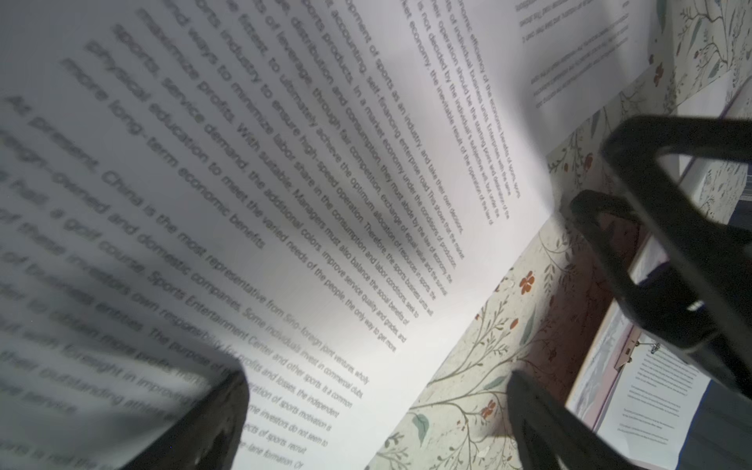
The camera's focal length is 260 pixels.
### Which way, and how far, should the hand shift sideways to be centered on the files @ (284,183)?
It comes to 29 mm to the left.

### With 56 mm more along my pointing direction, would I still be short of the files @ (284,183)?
no

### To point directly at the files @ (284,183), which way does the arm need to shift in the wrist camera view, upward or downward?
Up from the camera's view.

